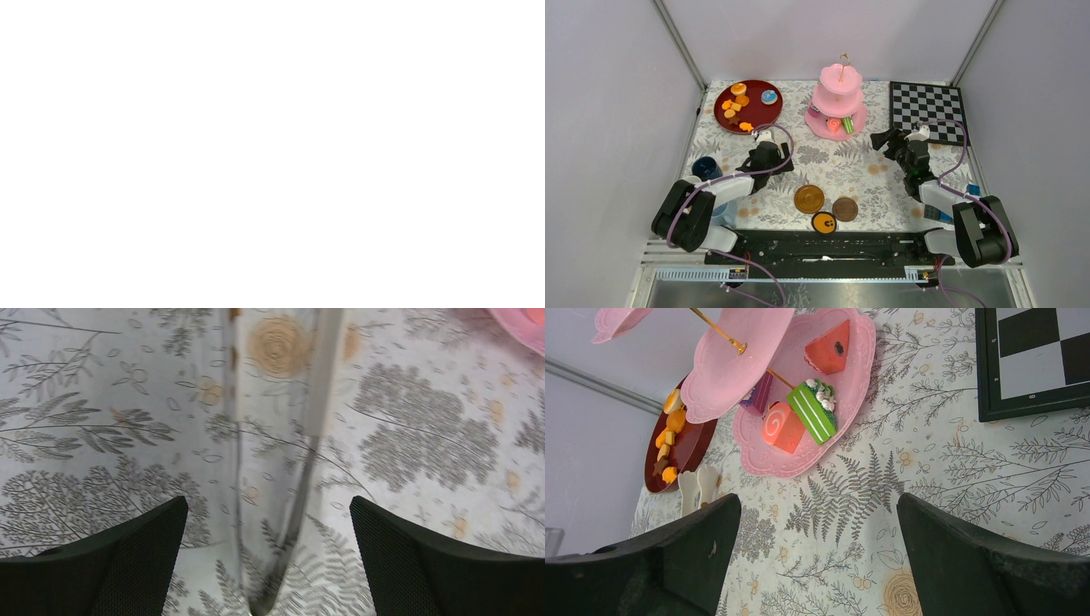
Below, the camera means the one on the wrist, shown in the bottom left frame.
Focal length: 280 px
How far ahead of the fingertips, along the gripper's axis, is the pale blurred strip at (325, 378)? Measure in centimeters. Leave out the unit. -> 8
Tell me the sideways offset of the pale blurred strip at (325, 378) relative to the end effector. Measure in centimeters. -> 4 right
